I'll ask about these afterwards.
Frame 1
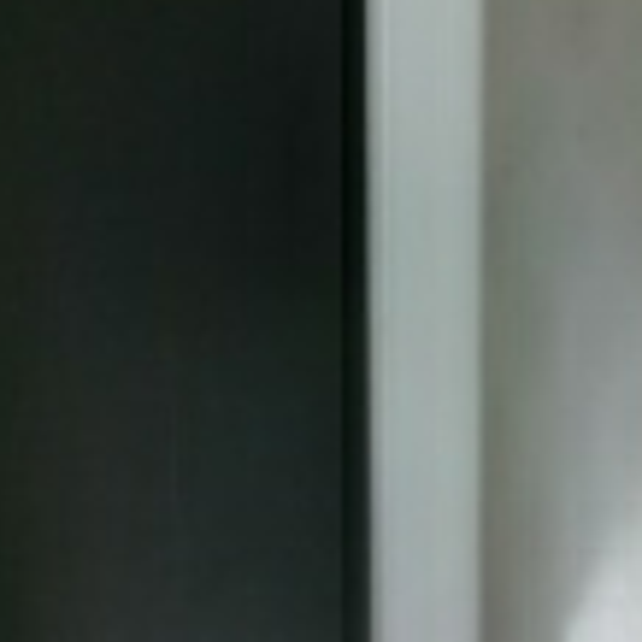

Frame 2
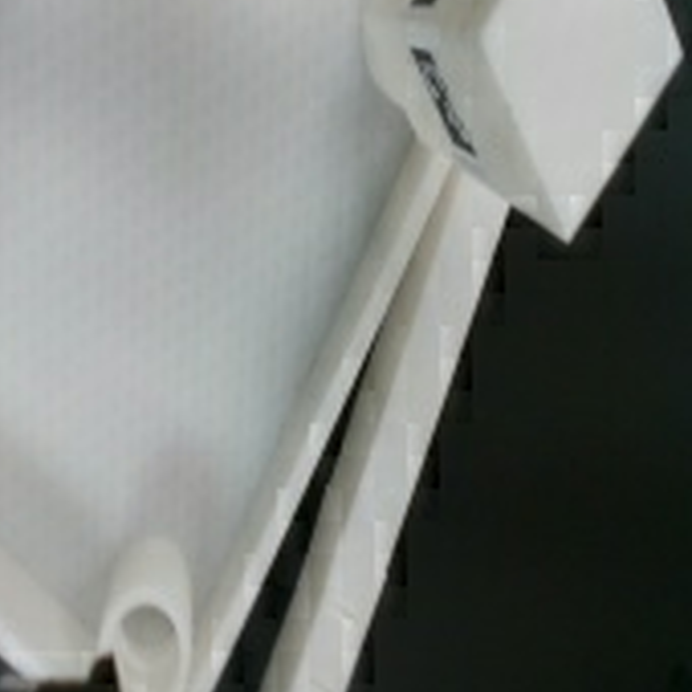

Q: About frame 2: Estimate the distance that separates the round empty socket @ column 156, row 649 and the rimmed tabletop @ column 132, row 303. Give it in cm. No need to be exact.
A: 8cm
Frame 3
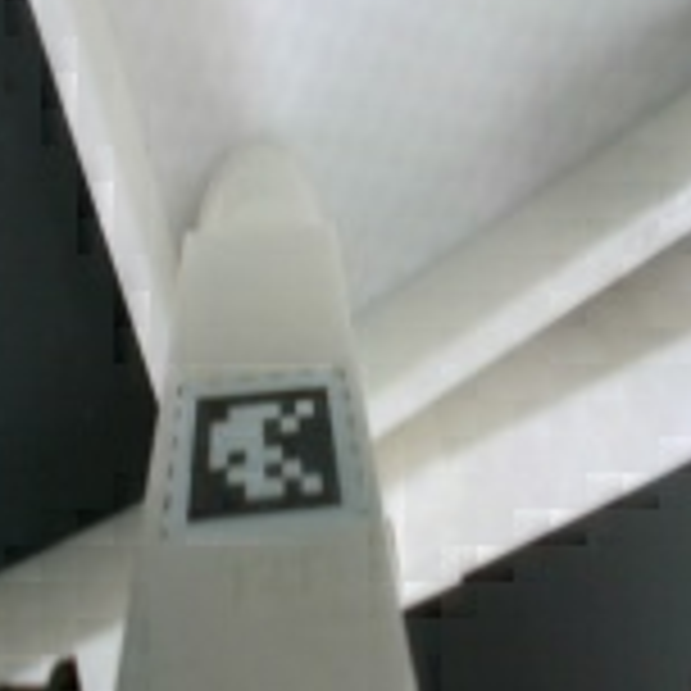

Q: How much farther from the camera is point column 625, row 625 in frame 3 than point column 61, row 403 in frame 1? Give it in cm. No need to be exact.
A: 11cm
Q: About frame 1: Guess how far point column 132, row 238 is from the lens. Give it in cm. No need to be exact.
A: 12cm
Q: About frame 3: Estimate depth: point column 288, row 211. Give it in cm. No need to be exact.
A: 16cm
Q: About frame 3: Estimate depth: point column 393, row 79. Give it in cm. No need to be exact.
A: 18cm
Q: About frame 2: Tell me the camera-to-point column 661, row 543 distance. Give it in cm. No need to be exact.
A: 31cm
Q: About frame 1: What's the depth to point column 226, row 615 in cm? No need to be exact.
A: 12cm
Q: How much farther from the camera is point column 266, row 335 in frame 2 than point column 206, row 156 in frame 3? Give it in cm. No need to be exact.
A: 8cm
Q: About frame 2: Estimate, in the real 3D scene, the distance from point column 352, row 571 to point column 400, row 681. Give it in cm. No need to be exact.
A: 6cm
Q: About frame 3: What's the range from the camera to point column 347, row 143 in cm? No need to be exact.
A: 18cm
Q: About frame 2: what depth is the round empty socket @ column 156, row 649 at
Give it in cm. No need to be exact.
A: 25cm
